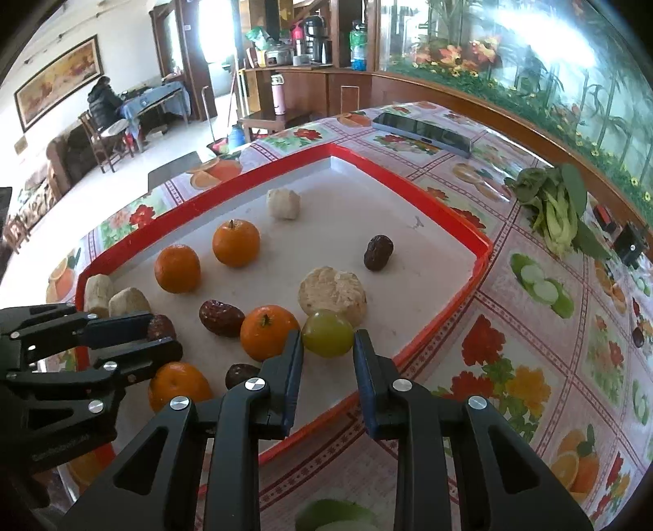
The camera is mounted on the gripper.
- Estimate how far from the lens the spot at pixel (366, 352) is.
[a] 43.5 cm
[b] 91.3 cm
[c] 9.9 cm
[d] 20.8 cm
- [c]
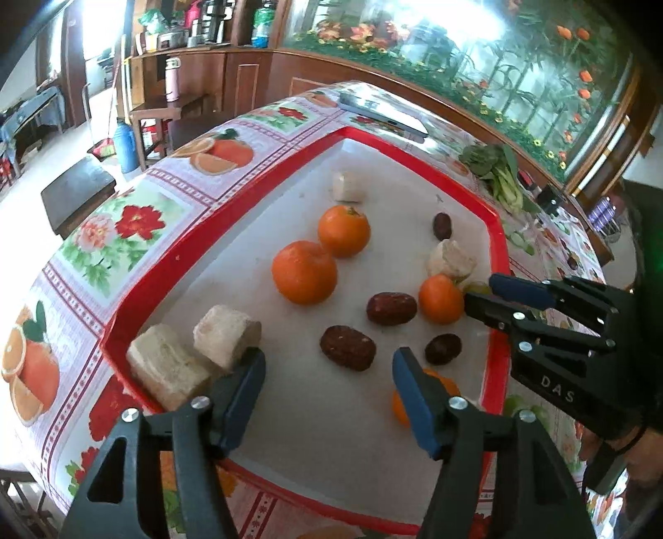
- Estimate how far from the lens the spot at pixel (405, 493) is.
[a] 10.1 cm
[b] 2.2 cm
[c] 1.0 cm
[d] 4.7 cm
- [a]
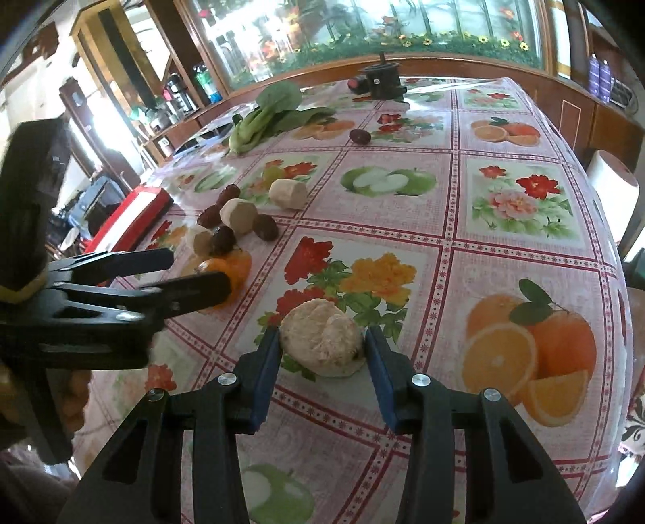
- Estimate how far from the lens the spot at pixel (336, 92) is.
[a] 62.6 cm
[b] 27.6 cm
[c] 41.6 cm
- [c]
